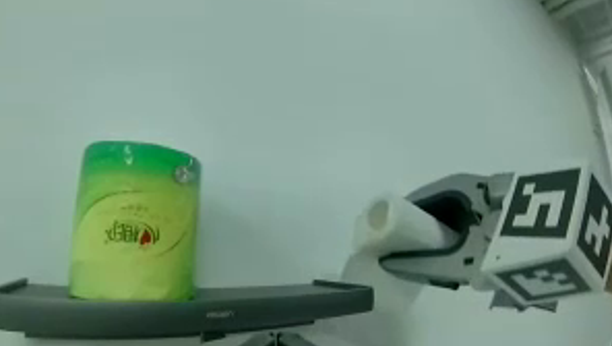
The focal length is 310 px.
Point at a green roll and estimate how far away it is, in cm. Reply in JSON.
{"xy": [135, 216], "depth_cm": 18.5}
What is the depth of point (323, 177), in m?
0.367
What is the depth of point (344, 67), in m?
0.419
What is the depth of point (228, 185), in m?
0.312
